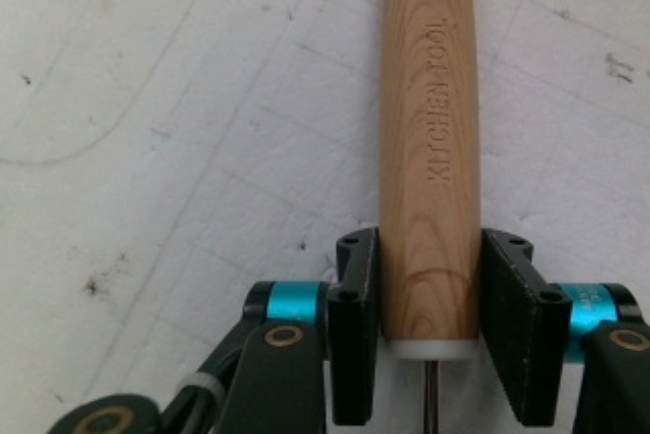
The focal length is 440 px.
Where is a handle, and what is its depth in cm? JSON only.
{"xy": [430, 153], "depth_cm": 8.6}
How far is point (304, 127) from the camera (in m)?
0.115
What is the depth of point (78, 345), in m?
0.107
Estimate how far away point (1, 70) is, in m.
0.116
